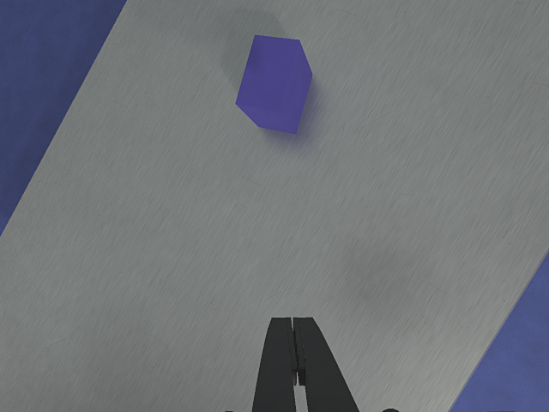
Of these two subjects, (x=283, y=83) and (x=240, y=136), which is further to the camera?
(x=240, y=136)

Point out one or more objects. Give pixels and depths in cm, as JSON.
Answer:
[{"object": "block", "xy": [275, 83], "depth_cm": 29.2}]

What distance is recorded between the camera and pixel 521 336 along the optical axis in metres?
0.787

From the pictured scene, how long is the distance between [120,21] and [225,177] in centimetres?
24.2

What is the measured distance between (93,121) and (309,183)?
0.272 meters

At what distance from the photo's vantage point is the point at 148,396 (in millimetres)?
360

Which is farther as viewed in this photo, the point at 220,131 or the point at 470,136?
the point at 220,131

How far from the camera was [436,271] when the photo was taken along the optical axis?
299mm

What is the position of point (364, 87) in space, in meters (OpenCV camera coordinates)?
(0.084, -0.110, 0.333)

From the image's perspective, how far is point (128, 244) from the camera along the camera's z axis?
38.7 centimetres

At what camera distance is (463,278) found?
29.2 cm

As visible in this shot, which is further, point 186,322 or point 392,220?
point 186,322

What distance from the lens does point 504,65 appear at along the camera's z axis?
301 mm

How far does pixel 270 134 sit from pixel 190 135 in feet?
0.297

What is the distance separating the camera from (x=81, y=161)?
0.418 meters

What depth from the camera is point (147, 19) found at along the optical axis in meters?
0.414

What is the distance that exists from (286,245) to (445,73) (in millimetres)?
210

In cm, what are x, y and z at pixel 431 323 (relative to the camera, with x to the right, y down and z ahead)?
(13.1, 9.7, 29.5)
